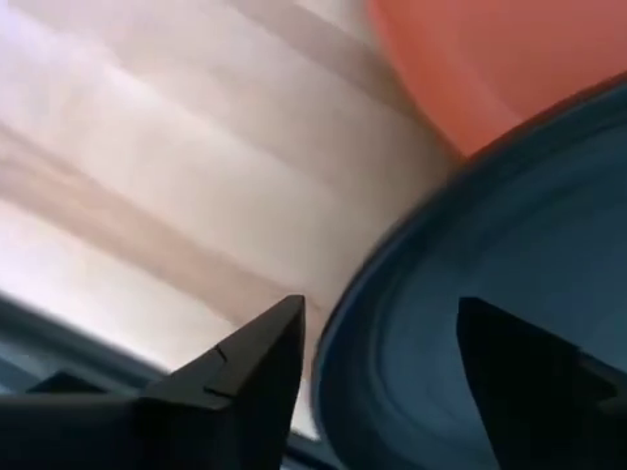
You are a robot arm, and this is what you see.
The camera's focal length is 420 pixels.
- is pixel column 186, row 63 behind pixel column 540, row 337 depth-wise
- yes
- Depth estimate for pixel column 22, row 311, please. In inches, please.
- about 6.6 inches
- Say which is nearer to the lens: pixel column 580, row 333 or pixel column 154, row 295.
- pixel column 580, row 333
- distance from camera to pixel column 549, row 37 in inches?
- about 4.6 inches
